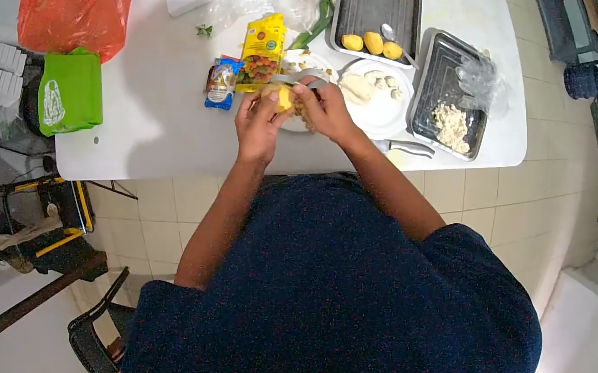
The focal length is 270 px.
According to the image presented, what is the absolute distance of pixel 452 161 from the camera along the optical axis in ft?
2.293

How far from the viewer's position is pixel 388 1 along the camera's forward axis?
64.5cm

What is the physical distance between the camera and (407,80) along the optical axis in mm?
676

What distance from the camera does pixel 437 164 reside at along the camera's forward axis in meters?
0.703

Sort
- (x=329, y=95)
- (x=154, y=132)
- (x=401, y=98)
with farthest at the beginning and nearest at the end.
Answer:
(x=154, y=132), (x=401, y=98), (x=329, y=95)

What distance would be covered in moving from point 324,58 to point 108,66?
71.0cm

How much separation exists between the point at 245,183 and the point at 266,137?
93 mm

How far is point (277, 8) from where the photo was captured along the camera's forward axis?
650 millimetres

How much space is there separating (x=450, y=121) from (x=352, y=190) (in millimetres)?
451

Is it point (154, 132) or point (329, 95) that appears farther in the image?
point (154, 132)

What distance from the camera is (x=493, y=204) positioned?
1.445 metres

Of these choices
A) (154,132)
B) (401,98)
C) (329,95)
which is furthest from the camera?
(154,132)

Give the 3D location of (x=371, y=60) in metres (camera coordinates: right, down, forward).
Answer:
(0.201, -0.337, 0.660)

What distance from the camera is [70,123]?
631 mm

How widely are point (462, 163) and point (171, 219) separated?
5.082 feet

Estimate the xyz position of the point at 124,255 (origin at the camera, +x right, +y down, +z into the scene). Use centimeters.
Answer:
(-122.6, 51.3, 159.0)

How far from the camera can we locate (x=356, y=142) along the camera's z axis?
438 mm

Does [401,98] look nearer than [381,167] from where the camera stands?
No

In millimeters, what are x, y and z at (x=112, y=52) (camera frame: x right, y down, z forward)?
(-614, -439, 656)

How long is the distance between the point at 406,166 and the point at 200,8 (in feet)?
2.522

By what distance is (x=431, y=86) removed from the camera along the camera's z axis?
69.2cm

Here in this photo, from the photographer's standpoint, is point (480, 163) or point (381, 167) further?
point (480, 163)

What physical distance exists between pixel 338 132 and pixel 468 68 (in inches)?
22.70
